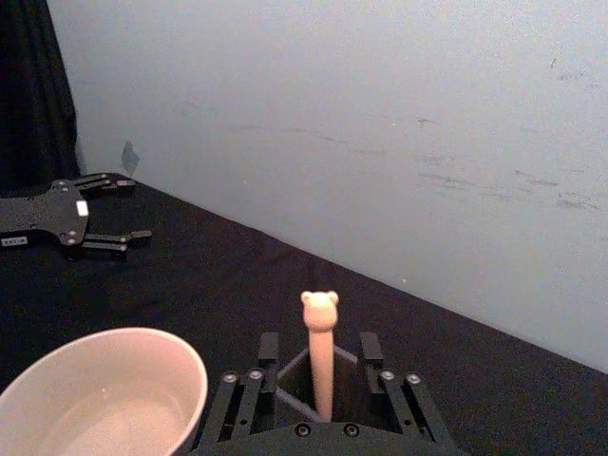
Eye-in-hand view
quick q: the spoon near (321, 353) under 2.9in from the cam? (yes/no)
no
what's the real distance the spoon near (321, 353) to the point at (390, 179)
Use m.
Somewhere around 0.327m.
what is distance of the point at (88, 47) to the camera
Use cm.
Somewhere near 74.2cm.
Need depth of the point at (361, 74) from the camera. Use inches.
It's 17.3in away.
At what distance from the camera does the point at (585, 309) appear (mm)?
That's 383mm.
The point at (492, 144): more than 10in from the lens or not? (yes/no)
yes
